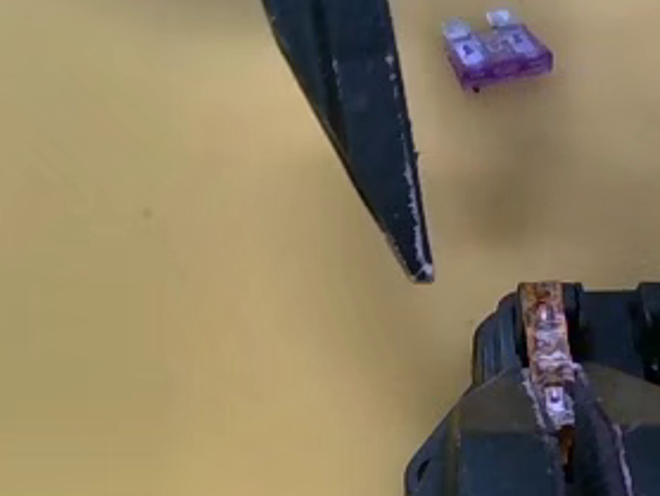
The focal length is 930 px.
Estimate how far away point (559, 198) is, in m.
0.165
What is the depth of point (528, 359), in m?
0.118
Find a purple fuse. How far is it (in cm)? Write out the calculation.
Pixel: (504, 53)
Edges: (448, 60), (535, 36)
Span in pixels = √((535 − 448)² + (60 − 36)²) = 90 px
Real span ≈ 1.8 cm
Distance from the camera = focal length × real span / span in pixels = 930 × 1.8 / 90 = 18.6 cm
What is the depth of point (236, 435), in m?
0.137
